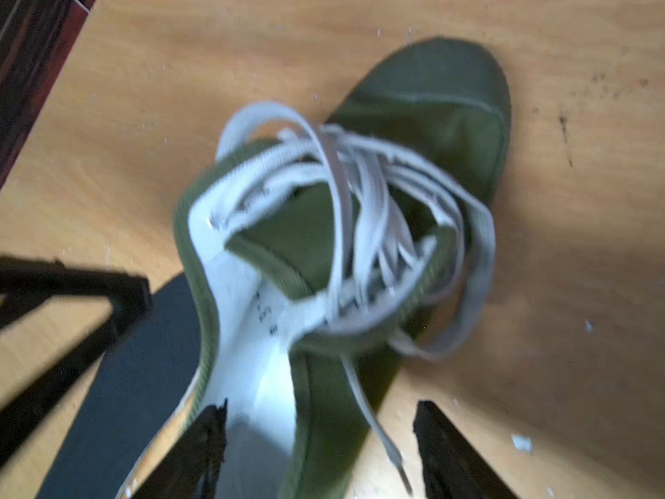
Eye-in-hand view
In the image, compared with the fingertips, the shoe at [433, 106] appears higher.
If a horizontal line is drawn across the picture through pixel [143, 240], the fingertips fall below it.
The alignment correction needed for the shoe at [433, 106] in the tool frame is 6 cm right and 8 cm up.
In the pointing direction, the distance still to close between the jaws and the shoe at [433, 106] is 11 cm.
